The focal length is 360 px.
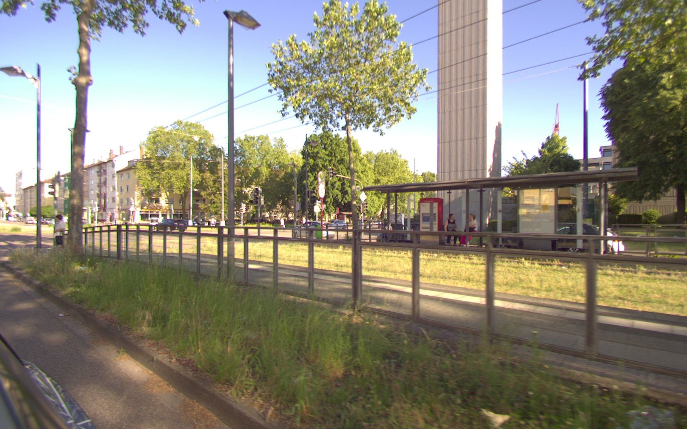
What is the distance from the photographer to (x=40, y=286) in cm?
724

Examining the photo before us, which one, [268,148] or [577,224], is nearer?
[577,224]

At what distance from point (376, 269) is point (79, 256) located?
766cm

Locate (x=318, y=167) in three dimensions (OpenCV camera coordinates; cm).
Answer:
(-322, -733, 5835)

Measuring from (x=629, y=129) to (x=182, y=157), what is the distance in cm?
6848

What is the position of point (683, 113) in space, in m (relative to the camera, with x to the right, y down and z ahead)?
(27.83, -7.86, 28.78)

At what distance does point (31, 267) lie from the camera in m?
8.74

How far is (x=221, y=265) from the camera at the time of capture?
27.2ft

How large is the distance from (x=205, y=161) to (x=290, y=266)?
243 feet

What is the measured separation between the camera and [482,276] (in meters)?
8.45

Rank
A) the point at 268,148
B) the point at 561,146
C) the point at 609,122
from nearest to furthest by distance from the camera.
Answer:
1. the point at 609,122
2. the point at 561,146
3. the point at 268,148

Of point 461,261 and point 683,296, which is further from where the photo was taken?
point 461,261

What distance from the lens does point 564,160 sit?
190 feet

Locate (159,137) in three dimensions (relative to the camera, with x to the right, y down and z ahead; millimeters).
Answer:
(-36643, -15207, 73096)

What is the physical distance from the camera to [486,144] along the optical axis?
34.1 metres

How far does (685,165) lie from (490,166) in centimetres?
1370

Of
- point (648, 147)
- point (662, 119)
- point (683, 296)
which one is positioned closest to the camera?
point (683, 296)

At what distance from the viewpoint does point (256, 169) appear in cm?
7272

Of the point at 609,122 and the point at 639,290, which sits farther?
the point at 609,122

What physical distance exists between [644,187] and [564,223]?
2241 centimetres

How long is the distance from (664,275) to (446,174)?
94.8ft

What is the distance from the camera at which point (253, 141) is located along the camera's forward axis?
73.3 metres

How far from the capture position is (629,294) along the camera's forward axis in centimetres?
654
